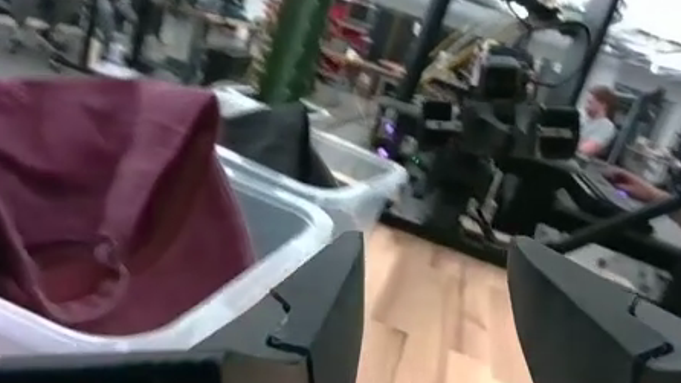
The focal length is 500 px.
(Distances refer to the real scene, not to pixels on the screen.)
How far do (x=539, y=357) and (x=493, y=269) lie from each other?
1.517 ft

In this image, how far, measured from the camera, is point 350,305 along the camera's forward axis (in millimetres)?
81

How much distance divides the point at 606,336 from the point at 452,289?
1.374 ft

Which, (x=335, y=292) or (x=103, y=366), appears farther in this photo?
(x=335, y=292)

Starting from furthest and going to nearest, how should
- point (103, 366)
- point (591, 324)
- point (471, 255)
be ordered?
point (471, 255) → point (591, 324) → point (103, 366)

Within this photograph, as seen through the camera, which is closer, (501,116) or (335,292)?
(335,292)

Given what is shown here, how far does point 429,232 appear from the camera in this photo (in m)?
0.575

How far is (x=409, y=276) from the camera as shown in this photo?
47.7 centimetres

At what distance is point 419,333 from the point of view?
1.300 ft

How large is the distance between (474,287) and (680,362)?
444 millimetres

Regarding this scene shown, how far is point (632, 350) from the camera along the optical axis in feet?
0.195

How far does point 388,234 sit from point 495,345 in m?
0.187

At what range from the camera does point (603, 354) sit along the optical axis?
66 millimetres

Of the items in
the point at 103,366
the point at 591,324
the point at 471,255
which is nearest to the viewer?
the point at 103,366

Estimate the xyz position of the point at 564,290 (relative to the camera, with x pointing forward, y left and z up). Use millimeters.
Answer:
(77, -36, -16)

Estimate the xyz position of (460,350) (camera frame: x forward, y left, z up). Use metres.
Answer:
(0.388, -0.095, -0.126)

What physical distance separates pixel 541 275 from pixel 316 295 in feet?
0.132

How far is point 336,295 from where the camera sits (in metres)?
0.075

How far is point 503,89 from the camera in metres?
0.537

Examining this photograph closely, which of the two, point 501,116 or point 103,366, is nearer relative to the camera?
point 103,366

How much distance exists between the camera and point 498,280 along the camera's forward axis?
50.6 centimetres

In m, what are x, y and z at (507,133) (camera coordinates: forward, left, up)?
(0.548, -0.192, 0.067)
